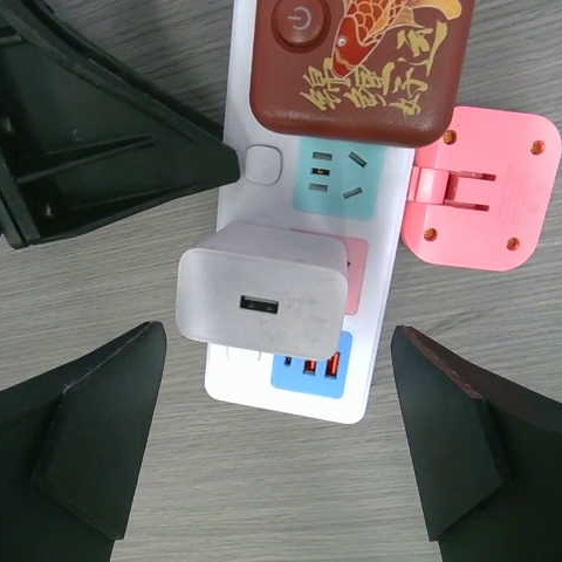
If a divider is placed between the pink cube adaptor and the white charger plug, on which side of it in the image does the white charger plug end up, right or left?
left
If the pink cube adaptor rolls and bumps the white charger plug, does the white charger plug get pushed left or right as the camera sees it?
left
